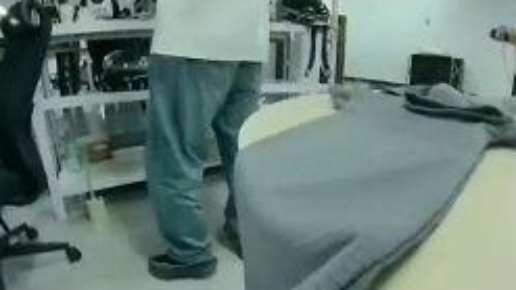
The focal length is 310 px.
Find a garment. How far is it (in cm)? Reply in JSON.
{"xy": [199, 101], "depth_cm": 100.2}
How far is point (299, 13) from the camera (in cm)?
192.4
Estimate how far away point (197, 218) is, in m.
1.139
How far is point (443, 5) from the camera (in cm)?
445.3
